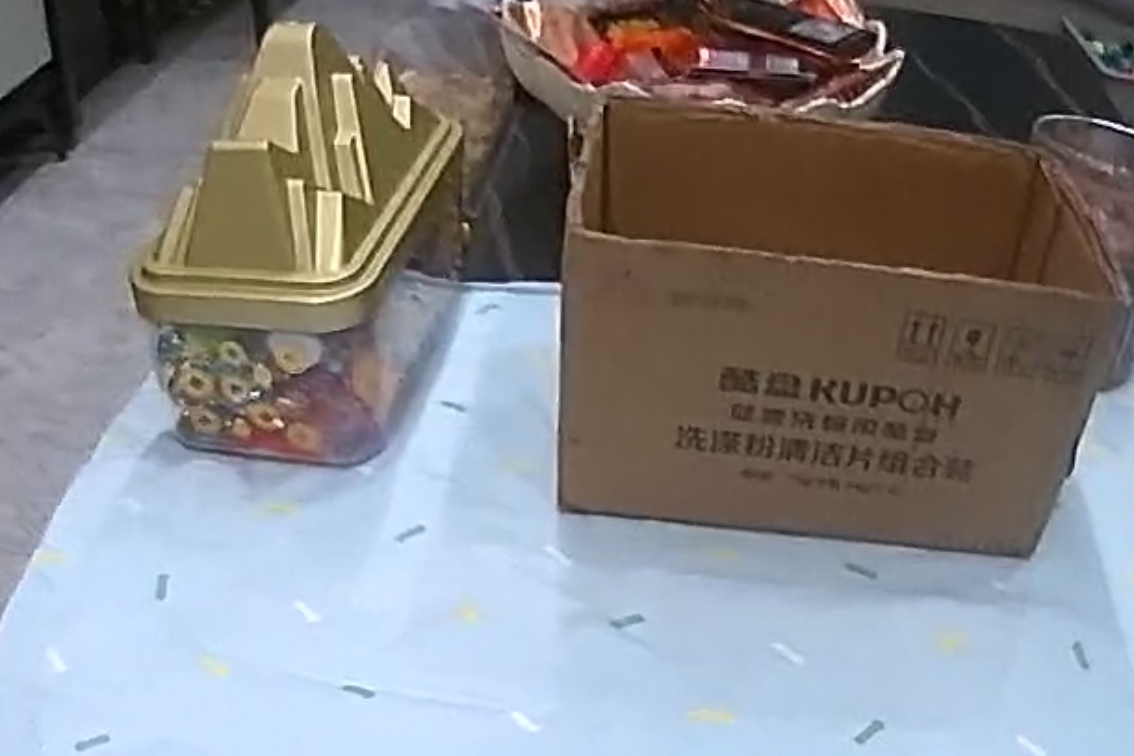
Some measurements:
### Please estimate how far the cardboard box near x=810, y=327 lies from the gold-lidded jar near x=294, y=320. (in millimeters) No need to be exact. Tell me briefly.
Somewhere around 225 mm.

### Estimate the cardboard box near x=810, y=327's real width, not how big it looks in the image. (in millimeters) No need to be exact. Tell me briefly.
The cardboard box near x=810, y=327: about 229 mm.

